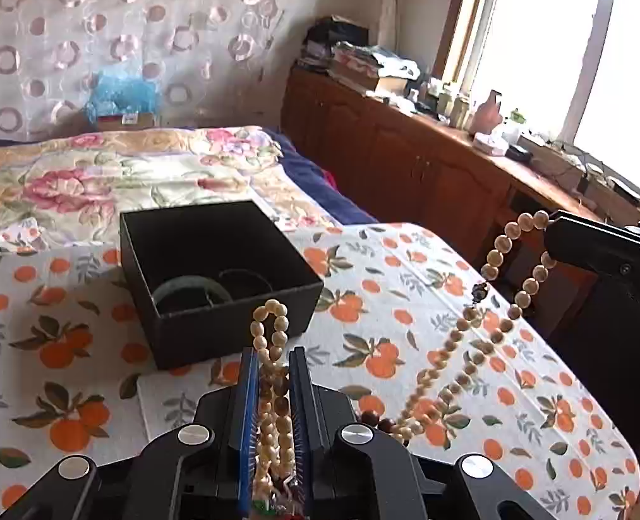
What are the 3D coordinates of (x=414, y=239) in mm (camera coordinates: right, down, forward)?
(129, -27, 516)

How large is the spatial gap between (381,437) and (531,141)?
1.770m

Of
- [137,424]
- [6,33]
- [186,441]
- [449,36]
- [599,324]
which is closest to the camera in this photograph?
[186,441]

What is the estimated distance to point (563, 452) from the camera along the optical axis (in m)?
0.277

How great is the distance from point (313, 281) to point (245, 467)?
8.97 inches

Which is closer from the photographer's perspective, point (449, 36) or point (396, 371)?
point (396, 371)

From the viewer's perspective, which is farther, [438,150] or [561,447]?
[438,150]

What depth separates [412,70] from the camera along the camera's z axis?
1.756 meters

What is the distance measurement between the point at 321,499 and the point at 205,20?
2173 mm

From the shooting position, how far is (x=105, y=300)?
0.282m

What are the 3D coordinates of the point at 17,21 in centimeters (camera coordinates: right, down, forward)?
(-136.1, -113.5, 113.3)

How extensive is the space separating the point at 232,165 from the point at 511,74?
149.8 cm

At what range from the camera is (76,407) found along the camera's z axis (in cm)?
20.1

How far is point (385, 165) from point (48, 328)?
1.641m

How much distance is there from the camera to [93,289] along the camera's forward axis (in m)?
0.287

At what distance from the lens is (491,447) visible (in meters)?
0.270

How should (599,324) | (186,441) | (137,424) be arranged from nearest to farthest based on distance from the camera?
(186,441), (137,424), (599,324)

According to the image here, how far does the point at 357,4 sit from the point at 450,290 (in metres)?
2.301

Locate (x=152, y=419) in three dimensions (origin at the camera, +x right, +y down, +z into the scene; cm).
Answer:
(-10.5, 10.3, 21.7)

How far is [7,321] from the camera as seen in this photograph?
22.8cm

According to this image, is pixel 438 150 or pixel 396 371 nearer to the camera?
pixel 396 371

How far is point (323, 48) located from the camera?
6.500ft

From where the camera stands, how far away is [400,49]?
6.500ft
